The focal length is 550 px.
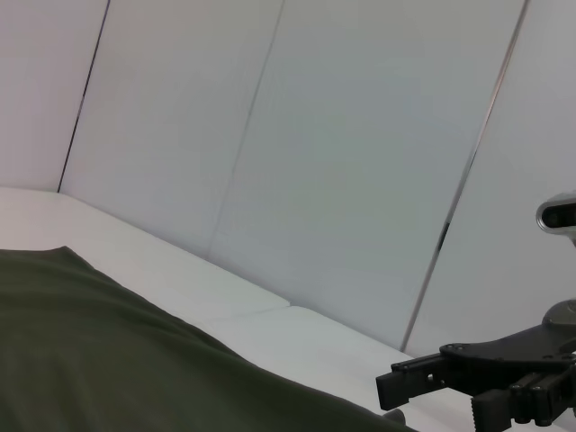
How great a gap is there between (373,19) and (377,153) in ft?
0.69

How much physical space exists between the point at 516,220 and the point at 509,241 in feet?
0.10

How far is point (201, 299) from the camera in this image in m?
0.76

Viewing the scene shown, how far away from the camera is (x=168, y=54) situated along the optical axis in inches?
41.40

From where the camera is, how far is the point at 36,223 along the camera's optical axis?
33.98 inches

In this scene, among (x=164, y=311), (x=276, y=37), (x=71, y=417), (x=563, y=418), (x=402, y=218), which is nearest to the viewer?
(x=71, y=417)

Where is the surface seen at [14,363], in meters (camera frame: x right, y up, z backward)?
(-0.210, -0.113, -0.436)

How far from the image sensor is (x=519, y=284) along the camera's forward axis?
2.494 feet

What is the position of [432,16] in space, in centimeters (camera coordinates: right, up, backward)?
(22.4, 30.3, -82.5)

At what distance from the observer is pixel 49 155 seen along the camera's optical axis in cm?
111.2

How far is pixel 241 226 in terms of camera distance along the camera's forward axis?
969 millimetres

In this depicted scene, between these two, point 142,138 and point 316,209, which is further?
point 142,138

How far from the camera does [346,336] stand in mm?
808

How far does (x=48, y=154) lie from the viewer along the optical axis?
43.66 inches

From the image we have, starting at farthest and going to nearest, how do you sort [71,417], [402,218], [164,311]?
[402,218], [164,311], [71,417]

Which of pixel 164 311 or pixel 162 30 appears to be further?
pixel 162 30

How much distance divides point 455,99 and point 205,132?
1.458 feet

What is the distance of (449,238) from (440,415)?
0.28 meters

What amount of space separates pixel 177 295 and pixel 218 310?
2.30 inches

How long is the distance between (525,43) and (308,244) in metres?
0.43

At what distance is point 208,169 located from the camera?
3.298ft

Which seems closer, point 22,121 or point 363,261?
point 363,261

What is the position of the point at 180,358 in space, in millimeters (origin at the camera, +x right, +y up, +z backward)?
(-99, -135, -536)
